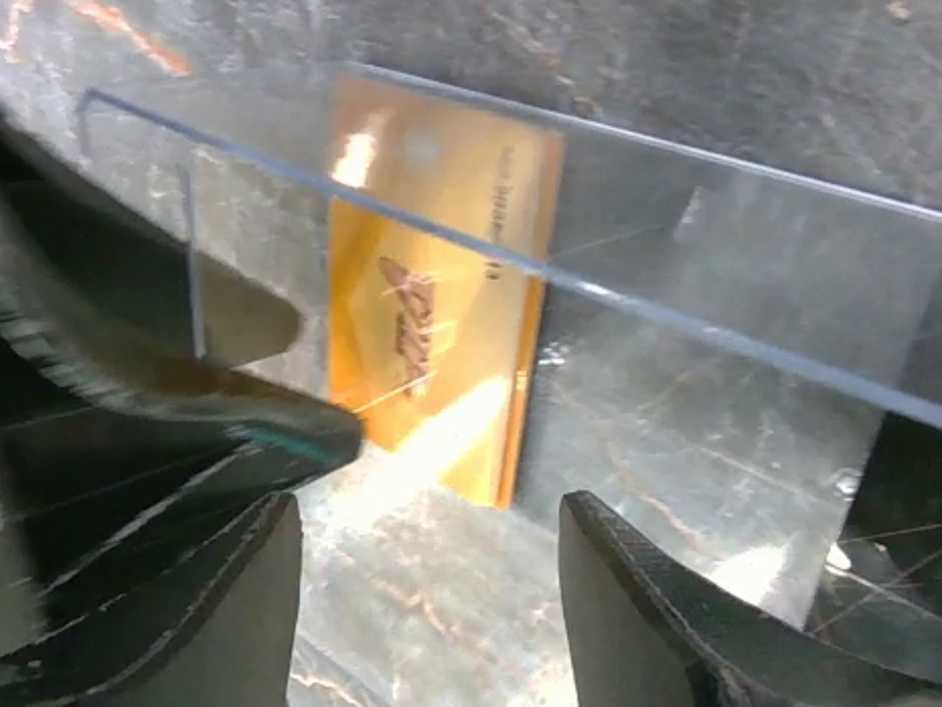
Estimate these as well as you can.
Euclidean distance, fingertips → the gold card at <432, 308> (millimetres)?
=> Estimated at 64 mm.
